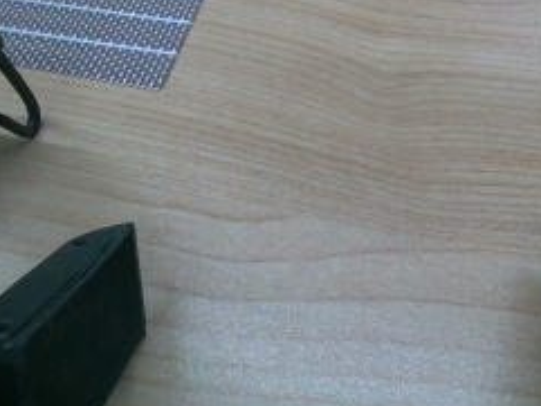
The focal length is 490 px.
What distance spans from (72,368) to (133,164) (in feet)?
0.211

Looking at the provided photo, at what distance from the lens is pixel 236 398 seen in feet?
0.306

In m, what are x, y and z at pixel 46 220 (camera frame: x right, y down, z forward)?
(-0.051, 0.004, 0.116)

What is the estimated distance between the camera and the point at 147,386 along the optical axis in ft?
0.313

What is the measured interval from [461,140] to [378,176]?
0.024 metres

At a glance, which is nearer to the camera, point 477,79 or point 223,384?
point 223,384

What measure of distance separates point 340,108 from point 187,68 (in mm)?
44

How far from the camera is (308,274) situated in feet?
0.343

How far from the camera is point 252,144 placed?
12.3 centimetres

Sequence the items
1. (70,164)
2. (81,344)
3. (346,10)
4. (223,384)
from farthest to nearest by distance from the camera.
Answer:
(346,10) → (70,164) → (223,384) → (81,344)

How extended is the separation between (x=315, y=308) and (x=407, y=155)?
0.045m

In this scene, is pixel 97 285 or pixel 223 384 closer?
pixel 97 285

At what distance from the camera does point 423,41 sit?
13.6 centimetres

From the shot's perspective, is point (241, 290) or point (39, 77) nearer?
point (241, 290)

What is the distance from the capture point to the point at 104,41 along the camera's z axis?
0.471 ft

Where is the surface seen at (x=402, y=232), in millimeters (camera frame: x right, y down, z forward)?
(30, 7, 108)

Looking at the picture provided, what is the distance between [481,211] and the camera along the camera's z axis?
10.9 cm

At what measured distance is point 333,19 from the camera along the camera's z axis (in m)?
0.143

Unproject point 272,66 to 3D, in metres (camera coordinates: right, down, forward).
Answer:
(0.001, -0.038, 0.135)

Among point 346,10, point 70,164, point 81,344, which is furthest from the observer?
point 346,10

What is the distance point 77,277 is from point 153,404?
3.7cm

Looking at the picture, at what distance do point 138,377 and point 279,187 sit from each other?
0.051 metres

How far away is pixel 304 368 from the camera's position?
95 mm
